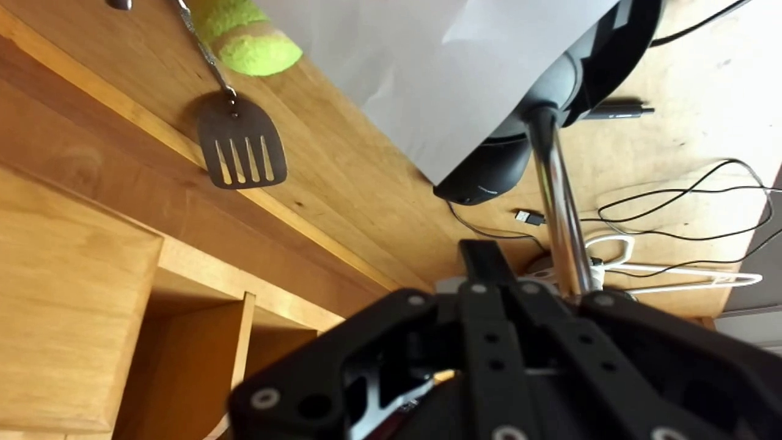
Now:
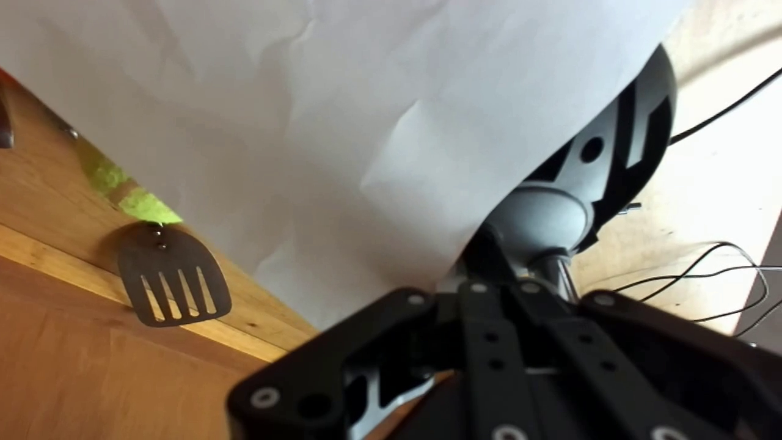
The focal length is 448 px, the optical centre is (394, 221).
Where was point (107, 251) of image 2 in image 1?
[188, 117]
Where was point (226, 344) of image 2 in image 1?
[277, 217]
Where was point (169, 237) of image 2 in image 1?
[241, 106]
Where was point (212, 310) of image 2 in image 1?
[271, 177]
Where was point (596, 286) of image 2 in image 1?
[609, 195]
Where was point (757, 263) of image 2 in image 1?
[767, 185]
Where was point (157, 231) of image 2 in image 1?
[232, 100]
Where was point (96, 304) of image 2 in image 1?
[178, 164]
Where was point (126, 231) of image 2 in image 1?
[206, 99]
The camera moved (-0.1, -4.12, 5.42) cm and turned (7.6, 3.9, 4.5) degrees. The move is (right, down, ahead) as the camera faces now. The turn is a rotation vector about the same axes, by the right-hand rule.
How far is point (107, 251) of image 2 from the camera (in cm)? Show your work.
Same point in image 1: (188, 117)
Lens distortion: small
With the camera's turn undone = (188, 117) rotated by (-7.6, -3.9, -4.5) degrees = (149, 193)
Disparity in y = 193 - 251 = -58 px
Pixels from centre = 193 - 221 = -28 px
Depth = (focal length * move down - pixels from centre * move ahead) / disparity = (448 * (-4.12) - (-28) * 5.42) / (-58) = (-1845.76 - (-151.76)) / (-58) = -1694 / (-58) = 29.2 cm
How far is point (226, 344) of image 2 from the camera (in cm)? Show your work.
Same point in image 1: (277, 217)
Lens distortion: small
With the camera's turn undone = (277, 217) rotated by (-7.6, -3.9, -4.5) degrees = (245, 288)
Disparity in y = 288 - 344 = -56 px
Pixels from centre = 288 - 221 = 67 px
Depth = (focal length * move down - pixels from centre * move ahead) / disparity = (448 * (-4.12) - 67 * 5.42) / (-56) = (-1845.76 - 363.14) / (-56) = -2208.9 / (-56) = 39.4 cm
